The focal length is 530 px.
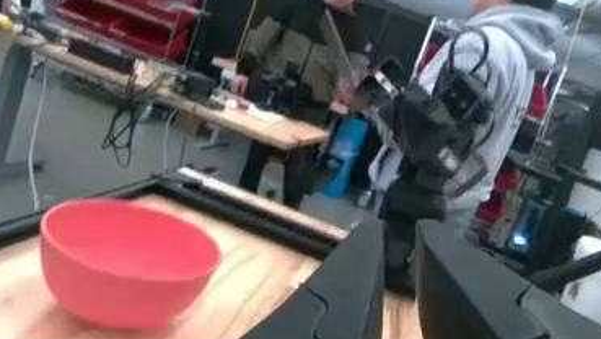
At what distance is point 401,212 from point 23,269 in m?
0.446

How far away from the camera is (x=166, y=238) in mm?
529

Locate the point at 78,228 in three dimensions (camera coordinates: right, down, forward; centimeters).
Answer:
(-19.6, 5.3, 49.3)

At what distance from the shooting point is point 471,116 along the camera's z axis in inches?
22.84

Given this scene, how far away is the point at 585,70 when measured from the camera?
14.416ft

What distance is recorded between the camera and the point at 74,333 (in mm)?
435

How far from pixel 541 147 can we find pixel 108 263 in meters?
4.026

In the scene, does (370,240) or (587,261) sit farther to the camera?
(587,261)

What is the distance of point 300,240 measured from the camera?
2.530 feet

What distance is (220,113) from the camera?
6.989 ft

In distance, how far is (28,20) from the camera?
8.211 feet

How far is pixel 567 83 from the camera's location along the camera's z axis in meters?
4.418

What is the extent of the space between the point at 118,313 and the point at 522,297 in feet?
1.350

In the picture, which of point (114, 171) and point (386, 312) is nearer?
point (386, 312)

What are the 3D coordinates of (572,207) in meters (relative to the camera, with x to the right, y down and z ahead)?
(1.865, 0.264, 3.445)

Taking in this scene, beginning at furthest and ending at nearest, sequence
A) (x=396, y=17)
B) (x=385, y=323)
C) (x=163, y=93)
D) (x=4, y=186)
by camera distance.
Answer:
(x=396, y=17) > (x=4, y=186) > (x=163, y=93) > (x=385, y=323)

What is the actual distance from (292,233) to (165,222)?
0.289 meters

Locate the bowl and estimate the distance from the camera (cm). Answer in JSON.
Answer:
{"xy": [131, 258], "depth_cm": 52.7}
